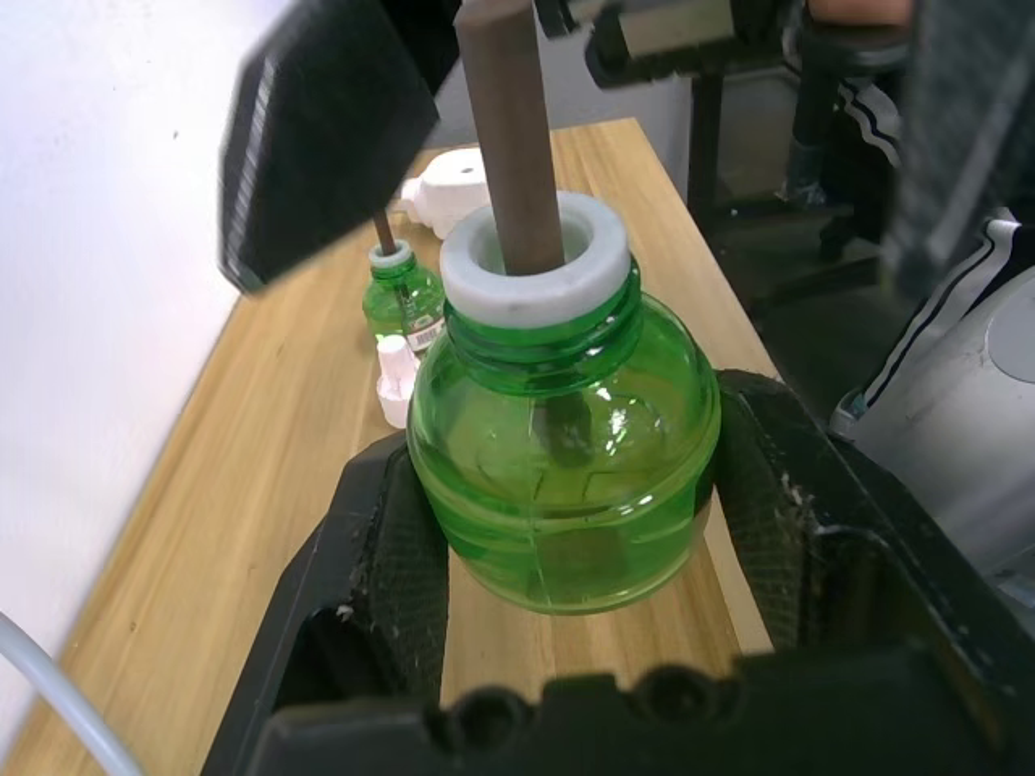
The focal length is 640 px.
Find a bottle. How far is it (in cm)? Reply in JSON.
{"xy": [561, 469], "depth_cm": 7.6}
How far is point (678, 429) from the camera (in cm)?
7.9
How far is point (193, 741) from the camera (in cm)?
21.0
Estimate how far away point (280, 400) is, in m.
0.34
